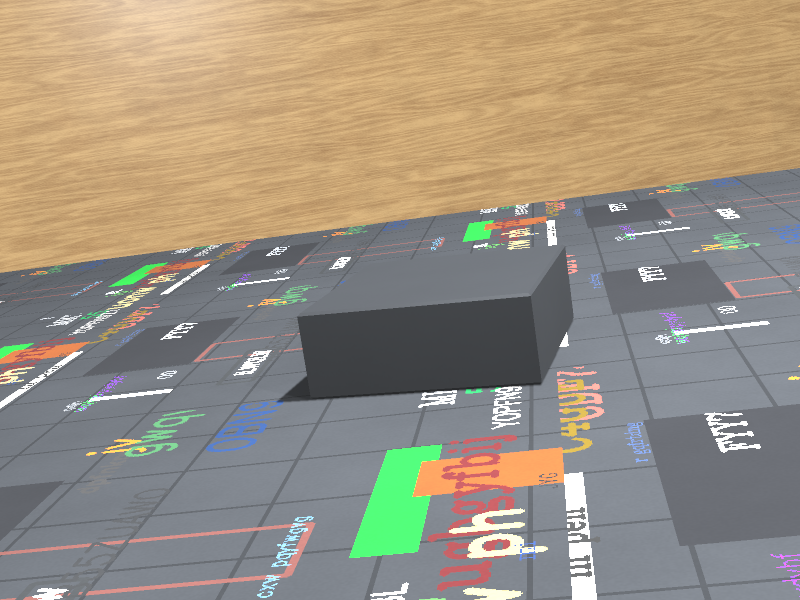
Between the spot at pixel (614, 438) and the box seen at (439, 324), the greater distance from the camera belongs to the box seen at (439, 324).
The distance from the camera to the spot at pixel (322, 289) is 20 inches.
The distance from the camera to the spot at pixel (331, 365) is 13 inches.
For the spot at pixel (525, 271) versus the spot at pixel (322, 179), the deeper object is the spot at pixel (322, 179).
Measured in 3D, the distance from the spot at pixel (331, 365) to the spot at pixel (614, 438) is 4 inches.
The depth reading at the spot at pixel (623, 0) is 106 inches.
